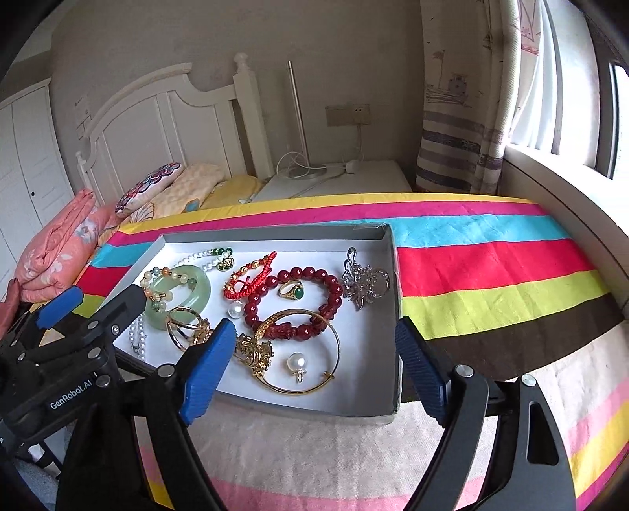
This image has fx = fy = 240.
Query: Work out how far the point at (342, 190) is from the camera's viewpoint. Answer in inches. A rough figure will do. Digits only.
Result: 28
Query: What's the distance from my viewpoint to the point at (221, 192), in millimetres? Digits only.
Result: 881
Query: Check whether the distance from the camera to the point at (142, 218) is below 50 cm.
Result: No
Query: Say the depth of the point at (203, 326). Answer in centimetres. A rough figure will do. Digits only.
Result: 17
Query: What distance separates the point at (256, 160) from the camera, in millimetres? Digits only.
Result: 954
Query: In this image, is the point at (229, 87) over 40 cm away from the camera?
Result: Yes
